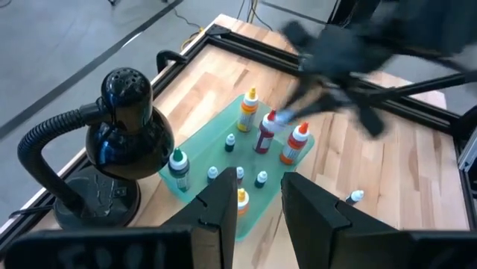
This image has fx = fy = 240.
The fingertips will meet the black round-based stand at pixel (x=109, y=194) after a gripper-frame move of 0.23 m to the left, 0.17 m down and 0.24 m forward.
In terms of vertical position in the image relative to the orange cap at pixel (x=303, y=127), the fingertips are further down.
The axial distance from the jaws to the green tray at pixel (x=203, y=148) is 0.37 m.
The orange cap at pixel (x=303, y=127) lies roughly 0.34 m from the fingertips.
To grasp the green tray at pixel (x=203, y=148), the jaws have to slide left.
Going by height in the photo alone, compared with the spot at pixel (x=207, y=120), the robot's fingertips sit lower.
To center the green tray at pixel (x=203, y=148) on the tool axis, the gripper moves 0.09 m to the left and 0.14 m down.
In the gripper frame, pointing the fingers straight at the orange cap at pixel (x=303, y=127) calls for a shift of 0.10 m to the right and 0.08 m down.
